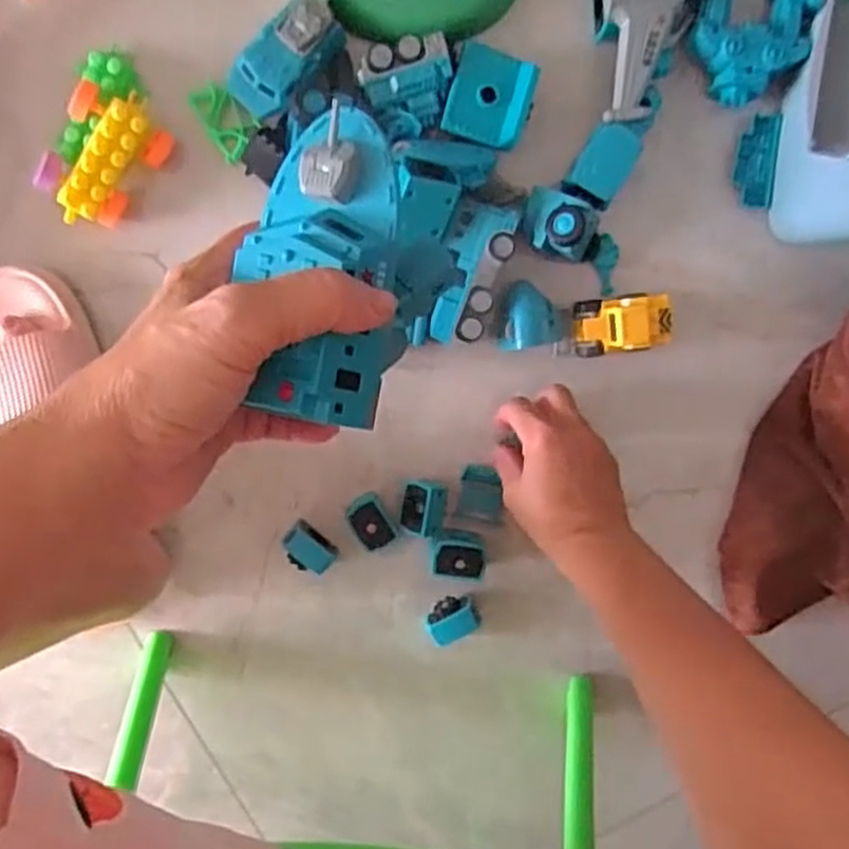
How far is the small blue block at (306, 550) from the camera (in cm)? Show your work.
Edge pixels: (287, 532), (329, 567)
Physical span ≈ 3.9 cm
Apparent span = sqrt((329 - 287)^2 + (567 - 532)^2) = 55 px
Focal length ≈ 780 px
Depth = focal length * physical span / apparent span = 780 * 3.9 / 55 = 55.3 cm
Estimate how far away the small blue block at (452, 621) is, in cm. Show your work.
Edge pixels: (425, 630), (476, 607)
Physical span ≈ 4.0 cm
Apparent span = sqrt((476 - 425)^2 + (630 - 607)^2) = 56 px
Depth = focal length * physical span / apparent span = 780 * 4.0 / 56 = 55.7 cm
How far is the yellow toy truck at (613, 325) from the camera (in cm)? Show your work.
Edge pixels: (553, 345), (672, 330)
Physical span ≈ 8.2 cm
Apparent span = sqrt((672 - 553)^2 + (345 - 330)^2) = 120 px
Depth = focal length * physical span / apparent span = 780 * 8.2 / 120 = 53.3 cm
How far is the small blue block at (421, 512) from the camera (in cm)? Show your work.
Edge pixels: (424, 480), (425, 538)
Physical span ≈ 4.1 cm
Apparent span = sqrt((425 - 424)^2 + (538 - 480)^2) = 58 px
Depth = focal length * physical span / apparent span = 780 * 4.1 / 58 = 55.1 cm
